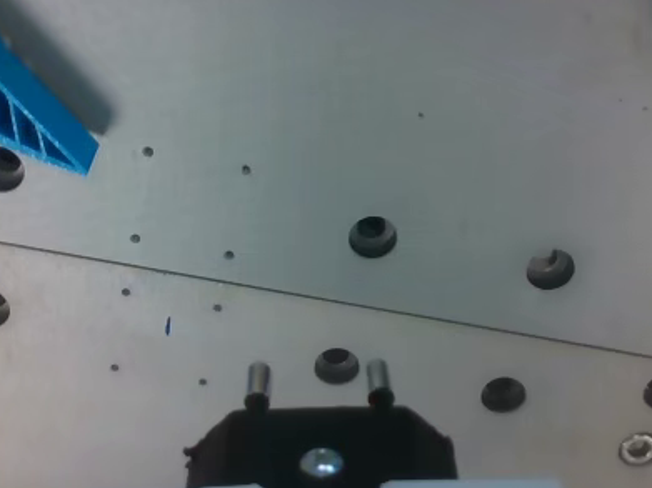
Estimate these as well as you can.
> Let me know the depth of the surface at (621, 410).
16.6in
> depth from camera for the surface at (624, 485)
17.3in
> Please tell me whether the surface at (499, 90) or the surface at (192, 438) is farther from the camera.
The surface at (192, 438)
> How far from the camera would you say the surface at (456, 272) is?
15.3in
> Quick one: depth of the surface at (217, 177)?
14.5in
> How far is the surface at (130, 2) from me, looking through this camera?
13.4in
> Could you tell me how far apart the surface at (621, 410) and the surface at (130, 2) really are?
9.9in
